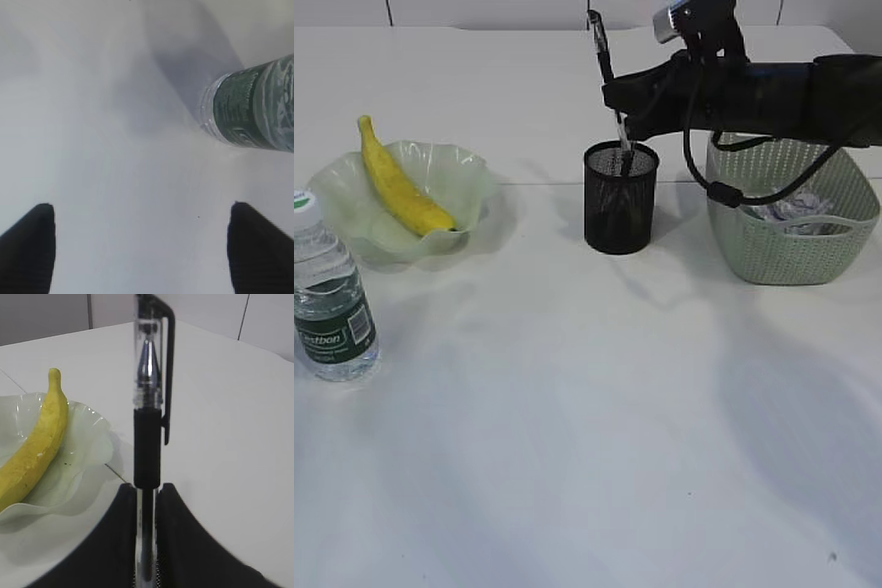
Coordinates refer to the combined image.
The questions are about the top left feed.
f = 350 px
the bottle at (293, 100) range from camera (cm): 17.8
